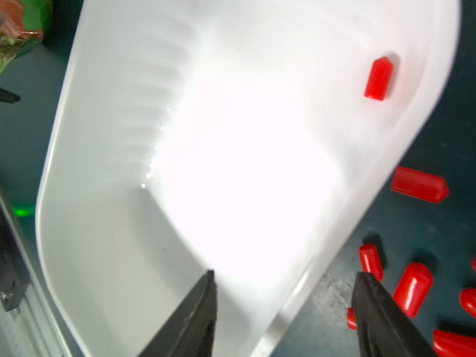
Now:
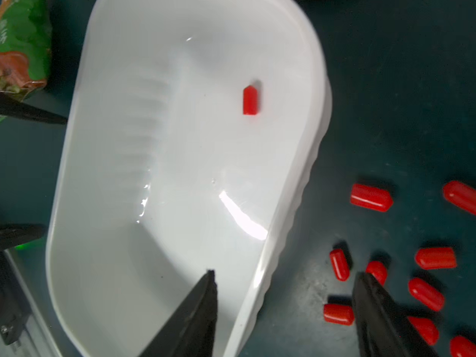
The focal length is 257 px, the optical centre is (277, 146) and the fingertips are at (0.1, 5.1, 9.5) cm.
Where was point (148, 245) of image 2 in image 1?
[153, 215]
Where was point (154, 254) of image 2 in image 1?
[159, 226]
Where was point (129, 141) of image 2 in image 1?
[139, 92]
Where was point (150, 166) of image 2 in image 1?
[163, 123]
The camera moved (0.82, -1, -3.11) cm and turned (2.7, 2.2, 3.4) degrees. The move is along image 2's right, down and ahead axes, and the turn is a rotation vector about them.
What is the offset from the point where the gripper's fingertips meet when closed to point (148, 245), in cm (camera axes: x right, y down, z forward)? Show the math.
In image 1: (153, 215)
Lens distortion: small
Corrected for the turn = (153, 215) rotated by (-2.7, -2.2, -3.4) degrees = (144, 237)
Parallax in y = 237 - 245 = -8 px, too small to triangulate
Depth ≈ 22.6 cm
Right of the camera ≈ -11.4 cm
Down from the camera ≈ 8.2 cm
Offset = (right, down, depth) - fingertips = (-11.4, 8.2, 22.6) - (0.1, 5.1, 9.5) = (-11.5, 3.1, 13.1) cm
If I closed now, would that point be between the fingertips? no
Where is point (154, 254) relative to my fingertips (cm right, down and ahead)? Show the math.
In image 1: (159, 226)
Lens distortion: small
Corrected for the turn = (159, 226) rotated by (-2.7, -2.2, -3.4) degrees = (150, 249)
Parallax in y = 249 - 254 = -5 px, too small to triangulate
Depth ≈ 22.2 cm
Right of the camera ≈ -10.7 cm
Down from the camera ≈ 8.8 cm
Offset = (right, down, depth) - fingertips = (-10.7, 8.8, 22.2) - (0.1, 5.1, 9.5) = (-10.8, 3.7, 12.7) cm
If I closed now, would that point be between the fingertips? no
